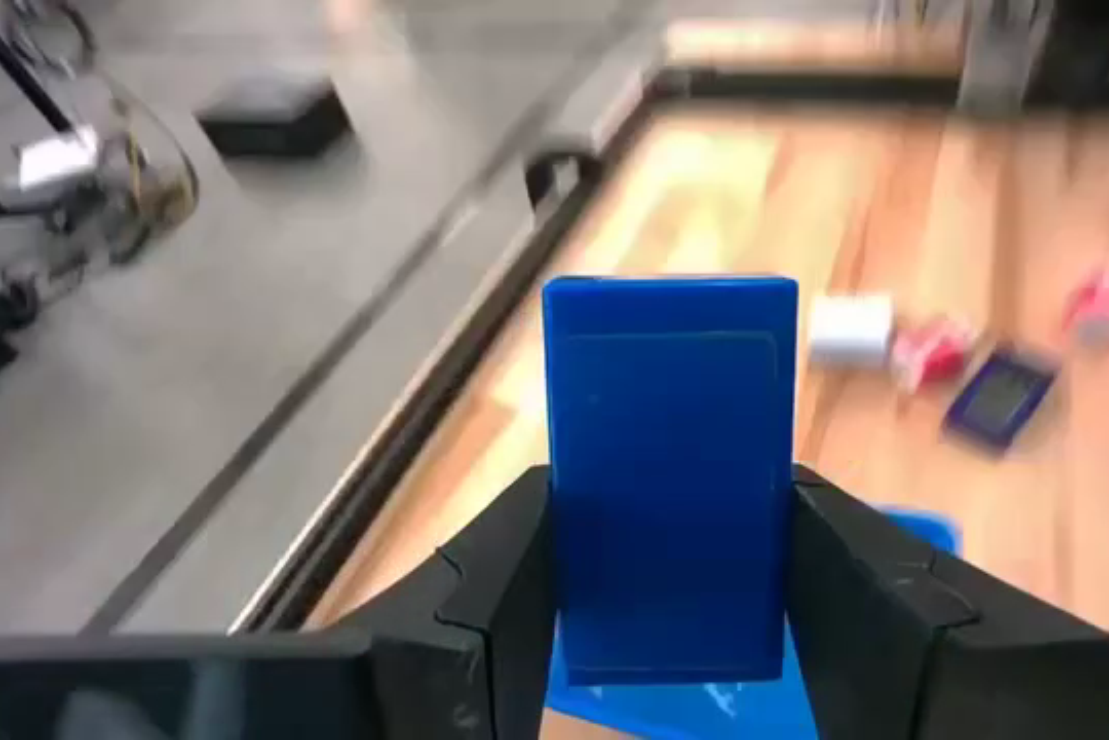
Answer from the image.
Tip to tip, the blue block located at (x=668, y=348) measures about 6.0 centimeters.
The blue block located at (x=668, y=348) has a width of 3.3 centimeters.
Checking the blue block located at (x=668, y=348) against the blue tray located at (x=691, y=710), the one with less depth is the blue block.
